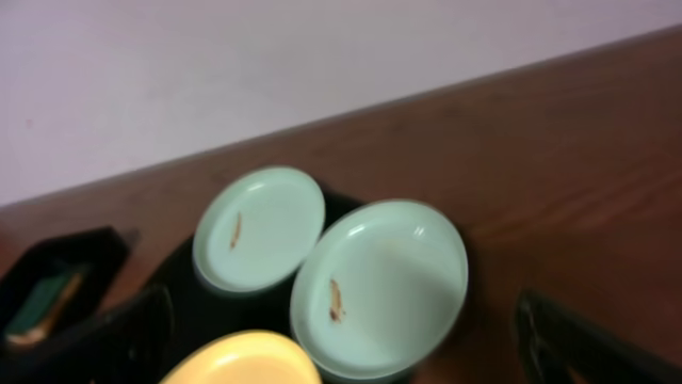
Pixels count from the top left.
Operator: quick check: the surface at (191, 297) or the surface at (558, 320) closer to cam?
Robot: Closer: the surface at (558, 320)
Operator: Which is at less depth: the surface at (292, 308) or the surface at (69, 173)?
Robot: The surface at (292, 308) is nearer.
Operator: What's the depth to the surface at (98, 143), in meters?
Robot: About 0.698 m.
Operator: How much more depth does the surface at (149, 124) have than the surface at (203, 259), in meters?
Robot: The gap is 0.218 m.
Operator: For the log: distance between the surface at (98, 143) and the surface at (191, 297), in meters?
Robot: About 0.463 m apart.
